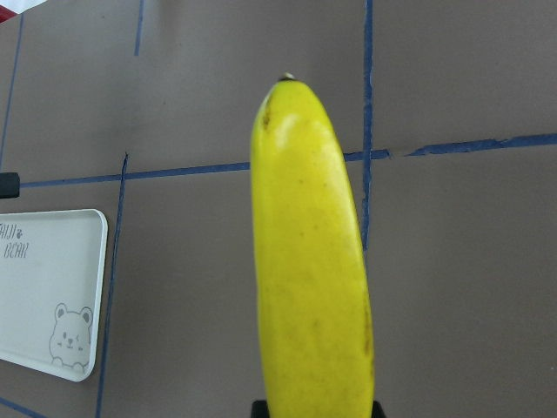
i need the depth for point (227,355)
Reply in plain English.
Point (227,355) appears at a camera distance of 49.8 cm.

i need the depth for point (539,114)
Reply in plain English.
Point (539,114) appears at a camera distance of 36.7 cm.

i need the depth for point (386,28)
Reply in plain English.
Point (386,28) appears at a camera distance of 45.4 cm.

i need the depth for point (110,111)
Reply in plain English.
Point (110,111) appears at a camera distance of 68.6 cm.

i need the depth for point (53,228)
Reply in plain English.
Point (53,228) appears at a camera distance of 71.8 cm.

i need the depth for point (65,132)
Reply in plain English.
Point (65,132) appears at a camera distance of 74.7 cm.

